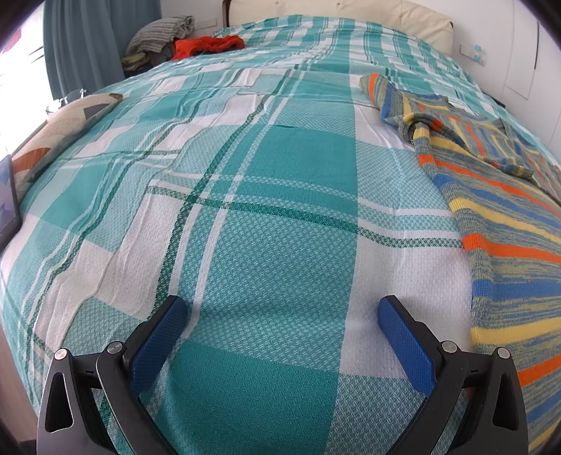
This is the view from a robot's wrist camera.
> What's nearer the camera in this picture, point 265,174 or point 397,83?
I'd say point 265,174.
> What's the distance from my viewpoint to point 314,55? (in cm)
The depth is 51.5 cm.
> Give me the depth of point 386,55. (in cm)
The camera is 74.7 cm from point 386,55.
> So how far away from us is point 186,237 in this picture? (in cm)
The camera is 10.4 cm from point 186,237.
